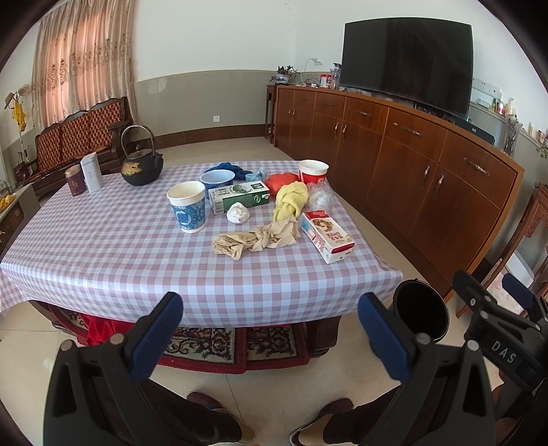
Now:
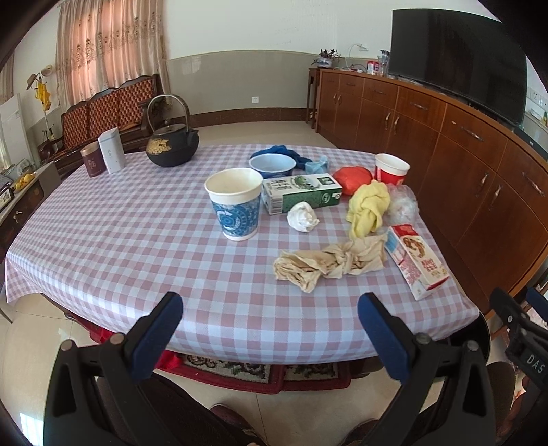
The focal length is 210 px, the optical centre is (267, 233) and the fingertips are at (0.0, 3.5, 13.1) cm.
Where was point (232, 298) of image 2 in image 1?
[186, 268]
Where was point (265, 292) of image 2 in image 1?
[209, 262]
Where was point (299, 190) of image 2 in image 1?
[234, 194]
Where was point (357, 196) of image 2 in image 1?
[279, 194]
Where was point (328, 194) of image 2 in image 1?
[259, 195]
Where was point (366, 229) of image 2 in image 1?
[285, 217]
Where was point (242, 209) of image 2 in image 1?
[192, 208]
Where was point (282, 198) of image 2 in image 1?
[222, 201]
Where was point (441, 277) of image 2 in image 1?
[345, 243]
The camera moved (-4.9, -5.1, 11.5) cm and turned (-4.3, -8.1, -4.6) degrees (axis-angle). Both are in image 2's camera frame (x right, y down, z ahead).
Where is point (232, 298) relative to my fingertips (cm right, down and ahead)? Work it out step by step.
In image 1: (186, 268)
Lens distortion: small
Without the rotation = (186, 268) rotated by (4.3, 8.1, 4.6) degrees = (217, 246)
Shift in y = 246 - 298 = -52 px
Pixels from centre = 246 - 233 = 13 px
Depth = (focal length · move down - pixels from centre · move ahead) / shift = (210 · (-5.1) - 13 · 11.5) / (-52) = (-1071 - 149.5) / (-52) = -1220.5 / (-52) = 23.5 cm
Right of the camera ≈ -4.1 cm
Down from the camera ≈ 7.7 cm
Offset = (right, down, depth) - fingertips = (-4.1, 7.7, 23.5) - (0.0, 3.5, 13.1) = (-4.1, 4.2, 10.4) cm
Between the fingers? no
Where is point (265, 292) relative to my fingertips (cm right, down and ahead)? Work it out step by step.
In image 1: (209, 262)
Lens distortion: small
Without the rotation = (209, 262) rotated by (4.3, 8.1, 4.6) degrees = (239, 242)
Shift in y = 242 - 292 = -50 px
Pixels from centre = 242 - 233 = 9 px
Depth = (focal length · move down - pixels from centre · move ahead) / shift = (210 · (-5.1) - 9 · 11.5) / (-50) = (-1071 - 103.5) / (-50) = -1174.5 / (-50) = 23.5 cm
Right of the camera = (x - centre x) · depth / focal length = (265 - 267) · 23.5 / 210 = -0.2 cm
Down from the camera = (y - centre y) · depth / focal length = (292 - 233) · 23.5 / 210 = 6.6 cm
Offset = (right, down, depth) - fingertips = (-0.2, 6.6, 23.5) - (0.0, 3.5, 13.1) = (-0.2, 3.1, 10.4) cm
Between the fingers? no
